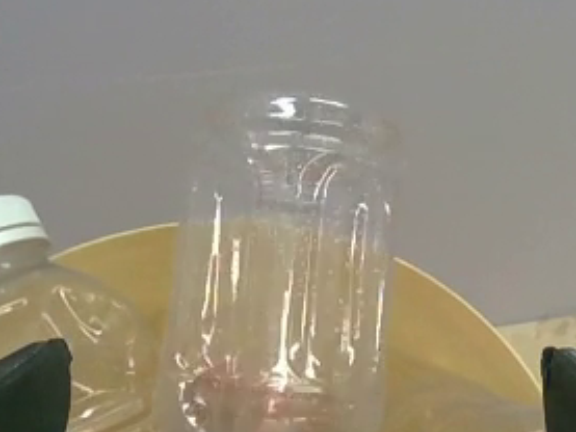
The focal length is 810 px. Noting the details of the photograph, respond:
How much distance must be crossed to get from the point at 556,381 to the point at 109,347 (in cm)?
15.9

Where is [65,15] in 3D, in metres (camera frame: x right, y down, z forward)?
(-0.104, -0.094, 0.392)

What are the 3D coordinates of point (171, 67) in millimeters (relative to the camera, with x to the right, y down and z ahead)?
(-59, -75, 419)

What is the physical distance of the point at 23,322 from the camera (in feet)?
0.853

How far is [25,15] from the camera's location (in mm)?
389

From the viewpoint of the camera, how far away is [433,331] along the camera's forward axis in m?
0.332

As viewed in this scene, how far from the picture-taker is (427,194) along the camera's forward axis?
0.507m

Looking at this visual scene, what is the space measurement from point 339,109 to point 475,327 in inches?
7.06

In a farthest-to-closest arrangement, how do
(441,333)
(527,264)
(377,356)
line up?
(527,264), (441,333), (377,356)

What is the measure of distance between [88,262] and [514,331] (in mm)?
376

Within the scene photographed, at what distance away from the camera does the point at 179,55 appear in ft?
1.363

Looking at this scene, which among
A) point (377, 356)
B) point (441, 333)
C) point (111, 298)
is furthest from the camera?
point (441, 333)

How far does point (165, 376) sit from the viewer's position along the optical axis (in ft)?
0.741

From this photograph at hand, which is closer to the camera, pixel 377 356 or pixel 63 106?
pixel 377 356

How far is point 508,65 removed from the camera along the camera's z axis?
452 millimetres

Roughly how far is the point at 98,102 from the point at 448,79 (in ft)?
0.622

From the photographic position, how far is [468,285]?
0.572 meters

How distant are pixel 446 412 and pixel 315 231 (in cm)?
6.9

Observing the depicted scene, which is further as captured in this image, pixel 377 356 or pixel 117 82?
pixel 117 82

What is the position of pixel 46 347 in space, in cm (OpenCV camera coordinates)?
(-4.2, 2.3, 14.4)

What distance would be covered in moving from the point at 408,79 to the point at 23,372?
0.350 meters

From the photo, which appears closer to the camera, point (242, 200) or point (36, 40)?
point (242, 200)

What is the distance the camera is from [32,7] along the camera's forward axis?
0.387 metres
